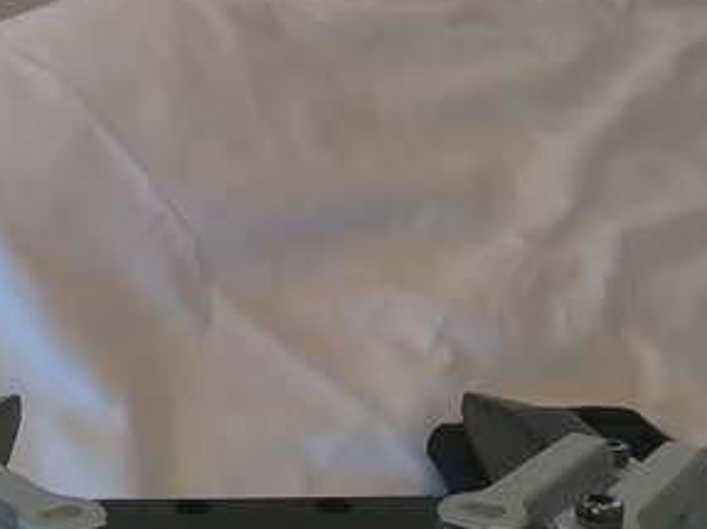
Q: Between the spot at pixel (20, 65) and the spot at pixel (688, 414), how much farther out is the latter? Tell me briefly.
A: The spot at pixel (688, 414) is 143 mm farther back.
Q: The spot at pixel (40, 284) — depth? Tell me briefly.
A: I'd estimate 337 mm.
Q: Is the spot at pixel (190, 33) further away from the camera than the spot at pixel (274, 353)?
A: yes
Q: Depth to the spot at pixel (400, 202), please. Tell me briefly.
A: About 537 mm.
